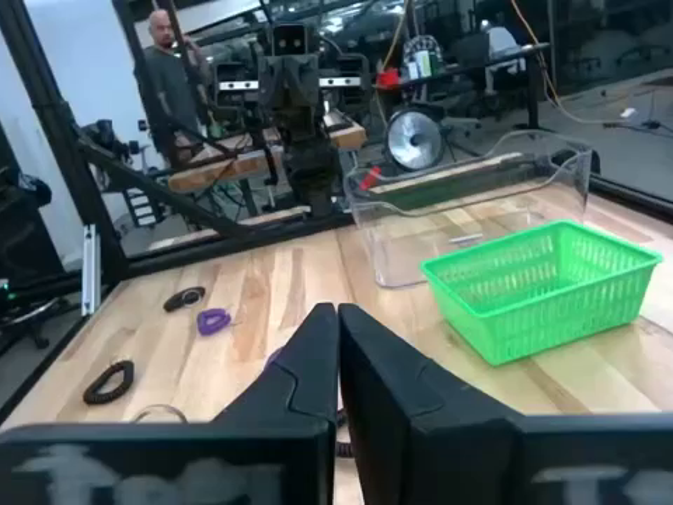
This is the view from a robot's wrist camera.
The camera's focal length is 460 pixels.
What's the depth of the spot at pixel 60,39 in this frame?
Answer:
318 cm.
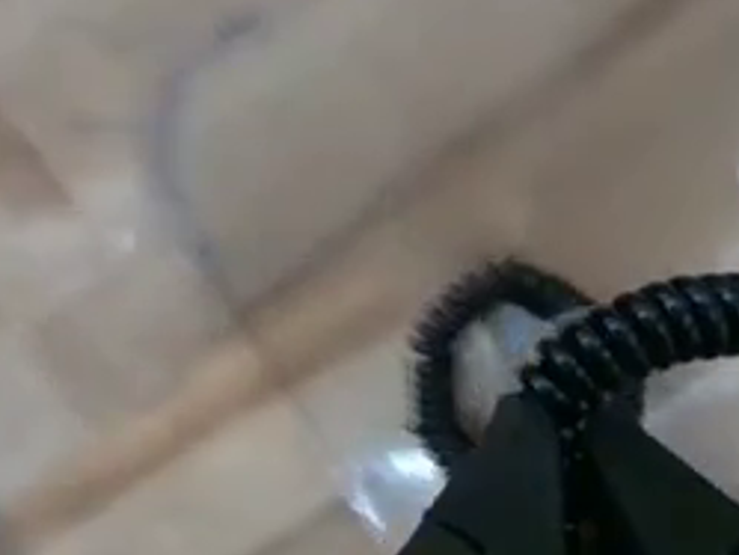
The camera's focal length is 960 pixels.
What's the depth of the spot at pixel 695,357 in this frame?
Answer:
10 cm.
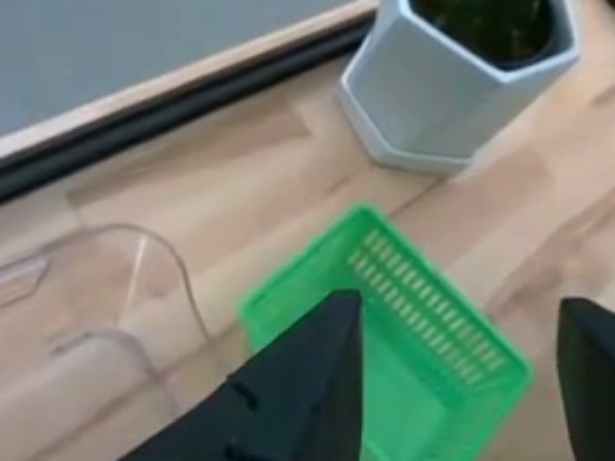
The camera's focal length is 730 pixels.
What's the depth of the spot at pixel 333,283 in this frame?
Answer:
49 cm.
